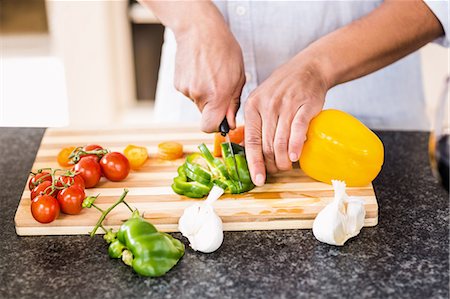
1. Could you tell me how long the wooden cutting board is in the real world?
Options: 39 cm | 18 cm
39 cm
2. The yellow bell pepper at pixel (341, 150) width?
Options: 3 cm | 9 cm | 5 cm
9 cm
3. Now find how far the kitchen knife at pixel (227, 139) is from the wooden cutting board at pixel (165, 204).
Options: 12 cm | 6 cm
12 cm
